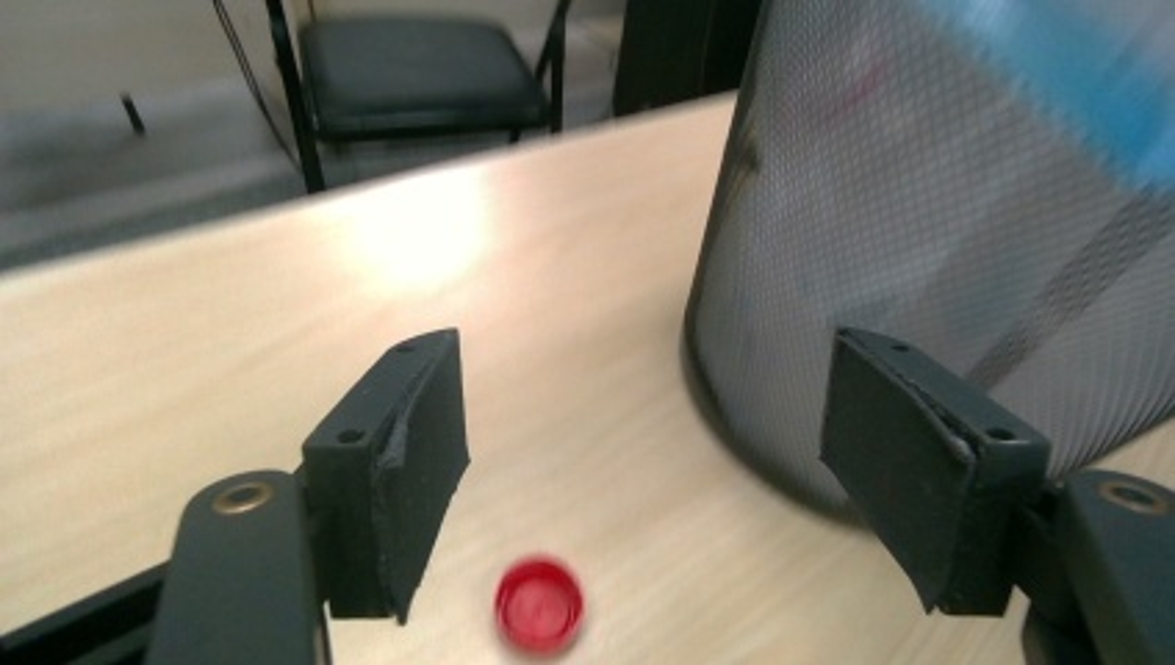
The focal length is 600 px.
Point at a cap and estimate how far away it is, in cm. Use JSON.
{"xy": [539, 608], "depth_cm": 22.0}
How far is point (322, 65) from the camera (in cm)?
95.5
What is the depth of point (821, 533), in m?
0.26
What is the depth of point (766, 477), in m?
0.27
